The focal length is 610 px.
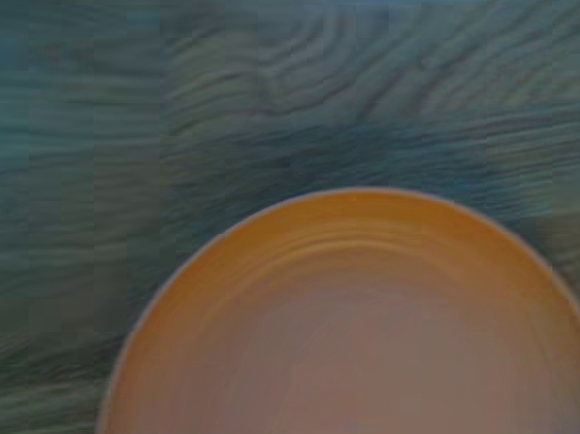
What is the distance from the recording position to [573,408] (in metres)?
0.250

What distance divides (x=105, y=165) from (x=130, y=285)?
0.185 ft

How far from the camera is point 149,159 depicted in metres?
0.284

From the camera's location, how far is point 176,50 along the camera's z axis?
0.291 meters

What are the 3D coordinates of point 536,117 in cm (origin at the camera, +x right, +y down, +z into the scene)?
(11.2, -4.5, 27.9)

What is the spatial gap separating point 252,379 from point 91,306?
0.256 ft

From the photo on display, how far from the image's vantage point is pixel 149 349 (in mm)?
262

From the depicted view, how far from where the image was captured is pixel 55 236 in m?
0.281

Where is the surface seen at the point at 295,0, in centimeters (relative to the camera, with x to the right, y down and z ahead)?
(0.2, -10.3, 29.3)

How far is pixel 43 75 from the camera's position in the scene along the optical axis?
0.292 meters

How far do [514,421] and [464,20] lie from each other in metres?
0.180

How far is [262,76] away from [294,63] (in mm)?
16

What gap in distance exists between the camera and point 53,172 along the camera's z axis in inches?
11.23

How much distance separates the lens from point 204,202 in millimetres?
280

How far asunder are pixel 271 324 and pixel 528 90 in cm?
15.8

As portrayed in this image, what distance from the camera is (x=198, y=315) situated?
26.6cm

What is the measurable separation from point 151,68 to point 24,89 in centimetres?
6.0

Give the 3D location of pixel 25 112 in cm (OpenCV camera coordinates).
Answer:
(-12.3, -4.9, 29.0)
